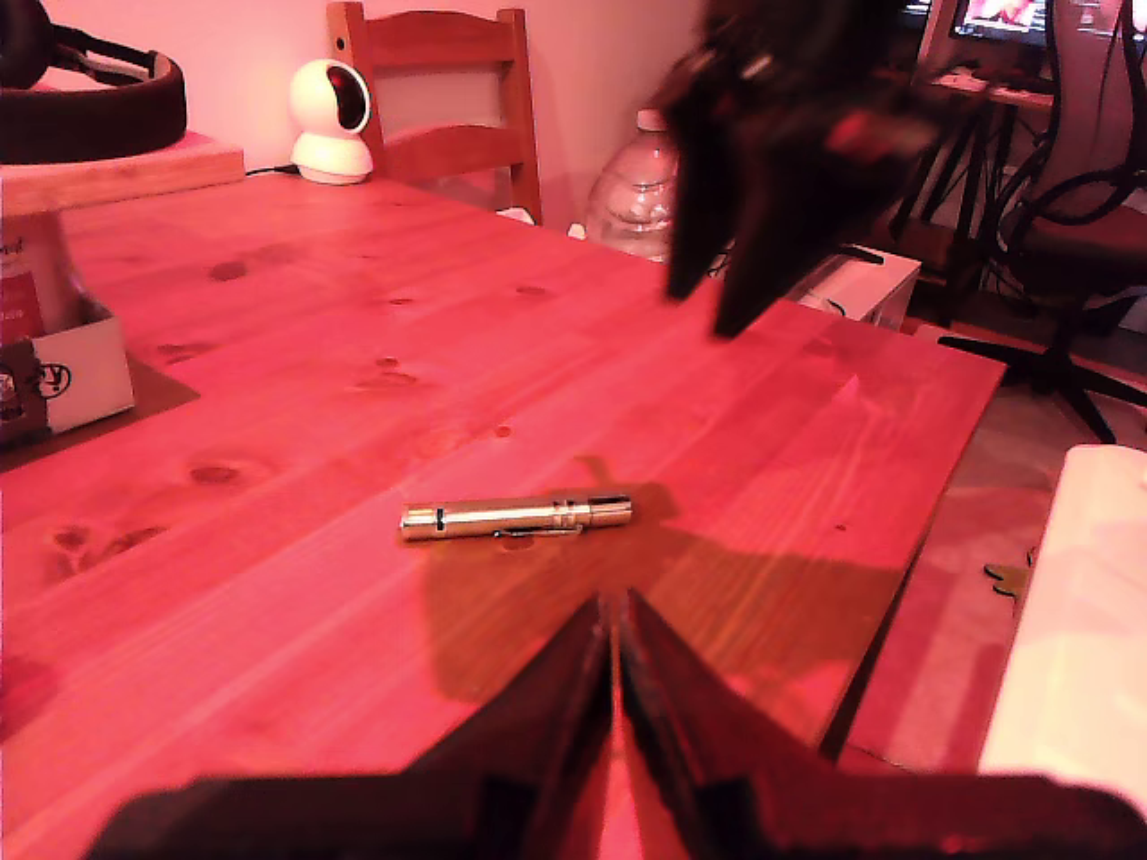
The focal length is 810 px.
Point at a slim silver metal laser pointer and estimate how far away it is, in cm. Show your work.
Location: (515, 520)
Edge pixels: (399, 524), (634, 510)
Size in the image = √((634 − 399)² + (524 − 510)²) = 235 px
Real size ≈ 11.2 cm
Depth = focal length × real size / size in the image = 810 × 11.2 / 235 = 38.6 cm
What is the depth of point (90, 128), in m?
0.36
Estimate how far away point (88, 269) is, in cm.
61.7
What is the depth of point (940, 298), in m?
2.60
